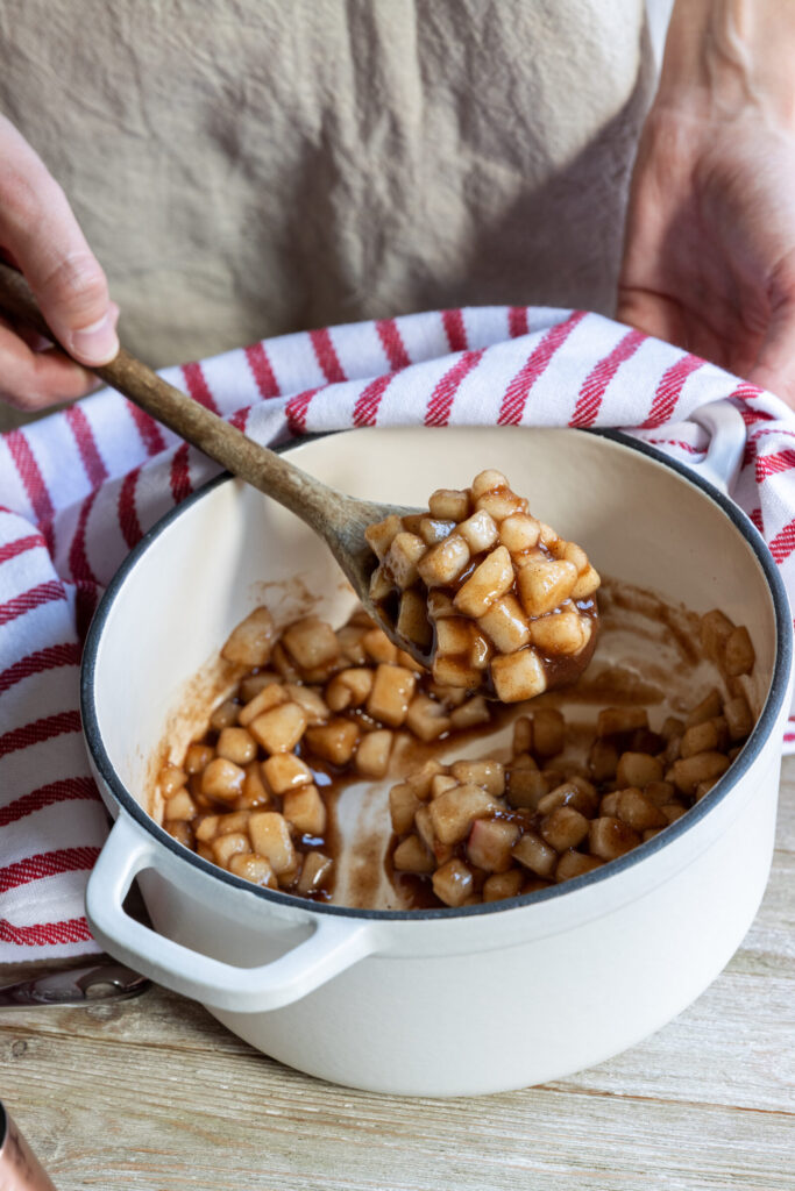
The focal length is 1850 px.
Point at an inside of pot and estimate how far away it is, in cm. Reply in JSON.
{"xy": [305, 582], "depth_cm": 65.2}
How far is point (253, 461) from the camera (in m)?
0.597
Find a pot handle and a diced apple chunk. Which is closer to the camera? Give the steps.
Pot handle: pixel (193, 963), depth ~ 46.2 cm
Diced apple chunk: pixel (485, 584), depth ~ 53.9 cm
Compare the depths: 46.2 < 53.9
Closer: pot handle
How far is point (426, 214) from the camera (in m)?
0.711
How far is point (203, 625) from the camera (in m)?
0.627
